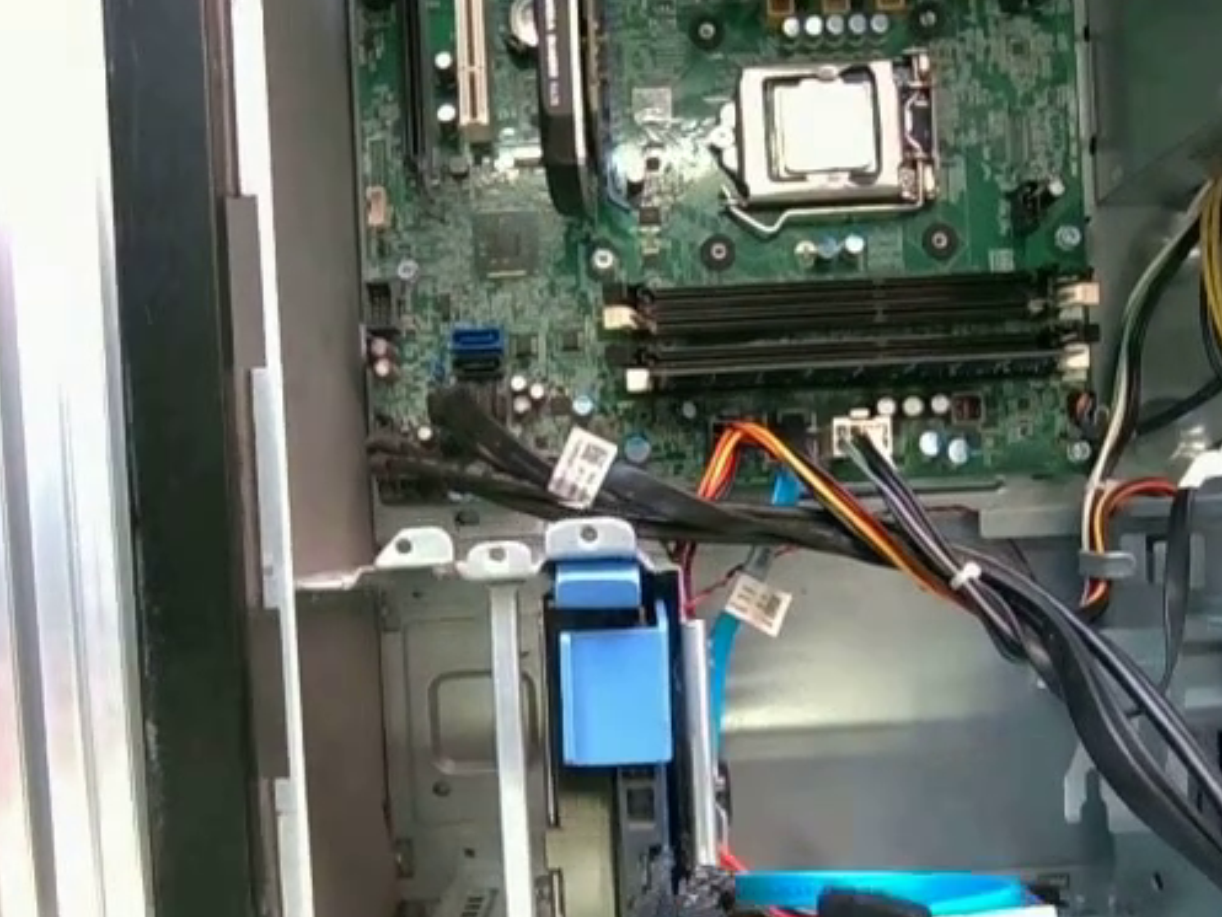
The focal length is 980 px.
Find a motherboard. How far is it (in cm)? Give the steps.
Position in the image: (684, 190)
Edges: (360, 216), (1085, 216)
Size in pixels = 1085 - 360 = 725 px
Actual size ~ 24.6 cm
Distance from the camera = focal length * actual size / size in pixels = 980 * 24.6 / 725 = 33.3 cm
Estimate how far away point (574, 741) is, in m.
0.189
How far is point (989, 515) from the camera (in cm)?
33.5
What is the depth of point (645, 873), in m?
0.198
